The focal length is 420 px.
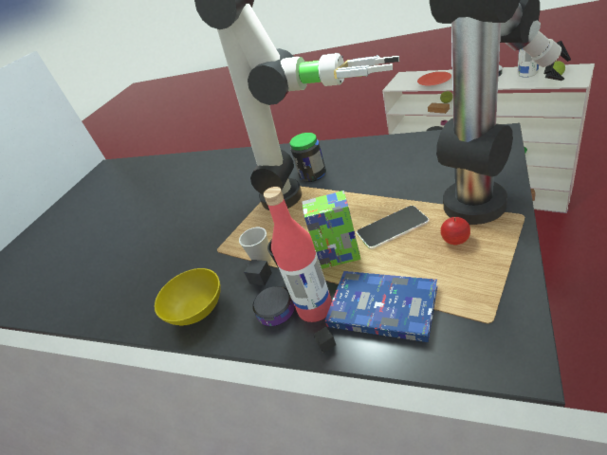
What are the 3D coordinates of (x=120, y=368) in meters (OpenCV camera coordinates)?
(-0.187, 0.144, 0.425)

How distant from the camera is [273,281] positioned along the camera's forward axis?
96.5 cm

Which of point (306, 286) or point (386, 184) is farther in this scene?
point (386, 184)

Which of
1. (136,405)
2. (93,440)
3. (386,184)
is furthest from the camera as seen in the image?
(386,184)

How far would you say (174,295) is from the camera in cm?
97.8

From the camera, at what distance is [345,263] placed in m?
0.944

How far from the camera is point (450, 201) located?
96.1 centimetres

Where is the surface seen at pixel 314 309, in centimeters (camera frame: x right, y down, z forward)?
(2.2, 16.2, 82.1)

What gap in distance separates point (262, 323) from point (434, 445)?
0.566 m

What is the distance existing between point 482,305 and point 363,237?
30.8 centimetres

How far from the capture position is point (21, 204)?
1485 mm

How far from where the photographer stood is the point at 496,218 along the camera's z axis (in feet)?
3.027

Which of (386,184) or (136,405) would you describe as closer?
(136,405)

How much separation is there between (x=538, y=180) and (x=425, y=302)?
172.1 centimetres

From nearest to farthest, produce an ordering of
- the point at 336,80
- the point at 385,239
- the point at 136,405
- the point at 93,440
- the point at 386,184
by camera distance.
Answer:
1. the point at 136,405
2. the point at 93,440
3. the point at 336,80
4. the point at 385,239
5. the point at 386,184

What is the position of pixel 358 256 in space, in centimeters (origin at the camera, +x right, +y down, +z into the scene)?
(12.5, 6.5, 93.5)

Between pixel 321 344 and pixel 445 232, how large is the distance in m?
0.353

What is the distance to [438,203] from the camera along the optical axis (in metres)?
1.025

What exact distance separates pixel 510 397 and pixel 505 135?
494 millimetres

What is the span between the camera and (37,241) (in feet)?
4.609

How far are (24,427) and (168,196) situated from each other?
78.8 cm

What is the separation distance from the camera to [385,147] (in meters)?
1.289
